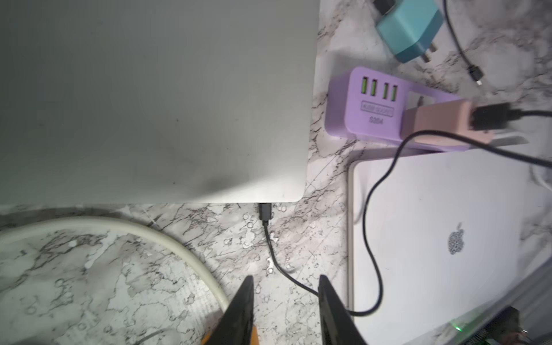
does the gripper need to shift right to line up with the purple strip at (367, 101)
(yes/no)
Yes.
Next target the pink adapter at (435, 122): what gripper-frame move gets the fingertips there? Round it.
0.11 metres right, 0.06 metres up and 0.08 metres forward in the gripper frame.
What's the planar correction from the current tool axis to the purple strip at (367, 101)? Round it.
The alignment correction needed for the purple strip at (367, 101) in the end effector's frame is 0.07 metres right and 0.07 metres up.
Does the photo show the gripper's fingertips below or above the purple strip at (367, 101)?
The gripper's fingertips appear below the purple strip at (367, 101) in the photo.
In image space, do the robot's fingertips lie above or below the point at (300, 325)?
The robot's fingertips appear above the point at (300, 325) in the picture.
